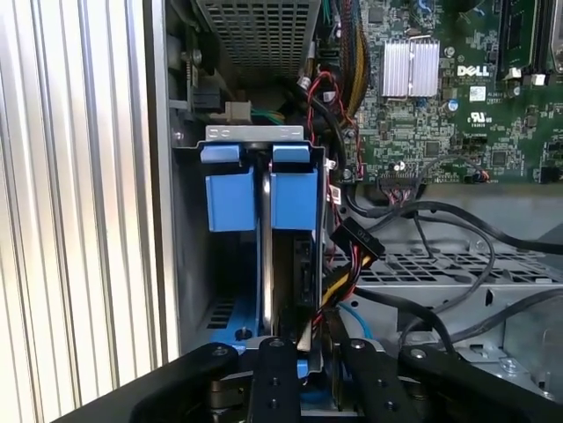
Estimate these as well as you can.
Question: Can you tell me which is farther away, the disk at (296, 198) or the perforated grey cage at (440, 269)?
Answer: The perforated grey cage is farther.

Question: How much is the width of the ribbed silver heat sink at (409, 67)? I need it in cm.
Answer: It measures about 4.7 cm.

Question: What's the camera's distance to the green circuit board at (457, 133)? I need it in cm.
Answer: It's about 29.1 cm away.

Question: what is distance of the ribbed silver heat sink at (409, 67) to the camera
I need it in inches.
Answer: Somewhere near 10.9 in.

